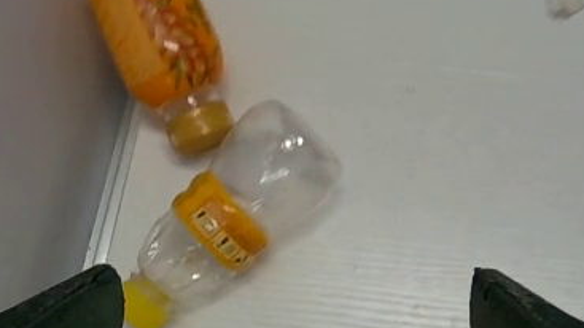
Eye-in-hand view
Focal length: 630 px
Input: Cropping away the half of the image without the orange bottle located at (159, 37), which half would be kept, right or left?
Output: Left
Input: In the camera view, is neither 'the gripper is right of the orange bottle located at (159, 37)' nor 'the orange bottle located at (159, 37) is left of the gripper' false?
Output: Yes
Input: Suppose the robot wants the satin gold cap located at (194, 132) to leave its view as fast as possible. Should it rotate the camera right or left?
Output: Right
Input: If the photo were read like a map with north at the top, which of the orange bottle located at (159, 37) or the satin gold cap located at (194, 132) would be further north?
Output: The orange bottle
